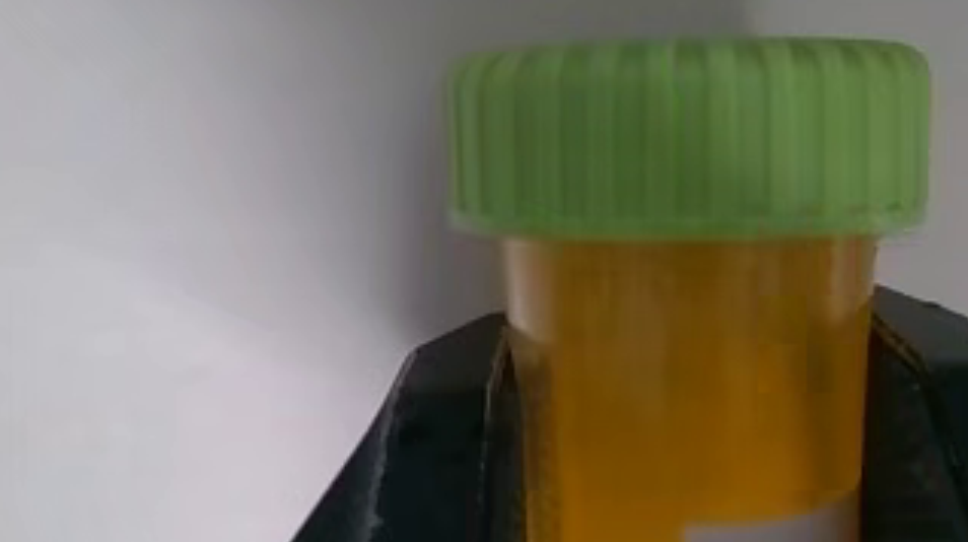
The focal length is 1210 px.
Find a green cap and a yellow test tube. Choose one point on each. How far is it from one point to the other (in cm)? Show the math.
Green cap: pixel (689, 138), depth ≈ 7.5 cm
Yellow test tube: pixel (689, 199), depth ≈ 7.6 cm
Gap across the image ≈ 0.4 cm
Depth gap = 7.6 - 7.5 = 0.1 cm
Distance = sqrt(gap across the image^2 + depth gap^2) = sqrt(0.4^2 + 0.1^2) = 0.4 cm
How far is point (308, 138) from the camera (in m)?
0.104
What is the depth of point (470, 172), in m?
0.084
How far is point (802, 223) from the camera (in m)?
0.077
